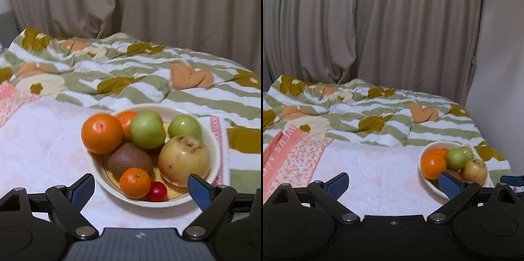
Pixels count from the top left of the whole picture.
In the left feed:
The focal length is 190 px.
Question: open gripper how much for the large orange seen at x=102, y=134? Measure in cm.
Answer: 5.9

Question: What depth would a depth sensor at the camera report for the pink towel seen at x=31, y=153? Measure in cm.
Answer: 30.3

